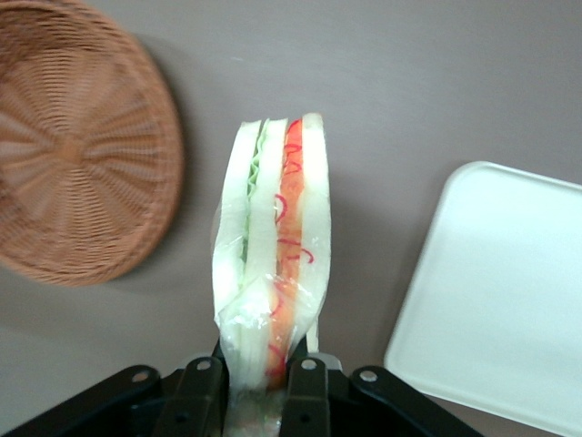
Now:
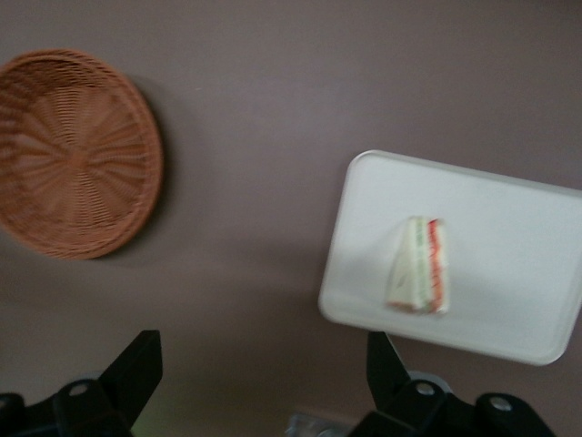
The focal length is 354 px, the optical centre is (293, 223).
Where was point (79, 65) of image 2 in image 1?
[68, 17]
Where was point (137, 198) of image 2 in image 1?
[148, 208]
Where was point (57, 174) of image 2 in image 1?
[45, 169]
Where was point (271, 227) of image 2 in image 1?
hidden
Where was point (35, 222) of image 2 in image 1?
[16, 231]
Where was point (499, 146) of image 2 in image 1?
out of view
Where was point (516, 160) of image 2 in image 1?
out of view
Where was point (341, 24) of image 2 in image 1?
out of view
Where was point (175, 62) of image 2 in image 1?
[204, 18]
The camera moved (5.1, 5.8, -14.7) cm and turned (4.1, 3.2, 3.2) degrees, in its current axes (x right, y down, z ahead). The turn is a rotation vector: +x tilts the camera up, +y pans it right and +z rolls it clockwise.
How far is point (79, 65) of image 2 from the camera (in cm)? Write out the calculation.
In image 1: (68, 17)
Lens distortion: small
With the camera's turn undone = (68, 17) rotated by (-4.1, -3.2, -3.2) degrees = (38, 56)
Disparity in x = 38 - 79 = -41 px
Pixels from centre = 38 - 293 = -255 px
Depth = (focal length * move right - pixels from centre * move ahead) / disparity = (354 * 5.1 - (-255) * (-14.7)) / (-41) = (1805.4 - 3748.5) / (-41) = -1943.1 / (-41) = 47.4 cm
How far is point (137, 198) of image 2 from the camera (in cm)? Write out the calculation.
In image 1: (148, 208)
Lens distortion: small
With the camera's turn undone = (148, 208) rotated by (-4.1, -3.2, -3.2) degrees = (124, 242)
Disparity in y = 242 - 198 = 44 px
Pixels from centre = 242 - 223 = 19 px
Depth = (focal length * move down - pixels from centre * move ahead) / disparity = (354 * 5.8 - 19 * (-14.7)) / 44 = (2053.2 - (-279.3)) / 44 = 2332.5 / 44 = 53.0 cm
